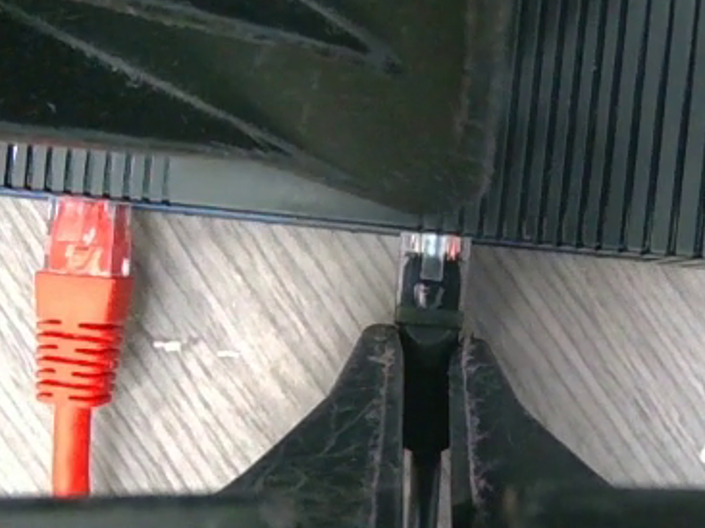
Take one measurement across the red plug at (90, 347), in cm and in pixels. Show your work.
True size ≈ 1.3 cm
Edges: (39, 347), (120, 347)
Size in pixels = 120 - 39 = 81 px
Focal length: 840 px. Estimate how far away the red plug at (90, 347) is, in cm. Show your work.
Distance from the camera = focal length * true size / size in pixels = 840 * 1.3 / 81 = 13.5 cm
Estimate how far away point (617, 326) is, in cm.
15.3
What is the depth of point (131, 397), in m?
0.151
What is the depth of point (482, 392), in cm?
11.2
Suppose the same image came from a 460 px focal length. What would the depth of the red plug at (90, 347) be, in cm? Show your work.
Distance from the camera = focal length * true size / size in pixels = 460 * 1.3 / 81 = 7.4 cm
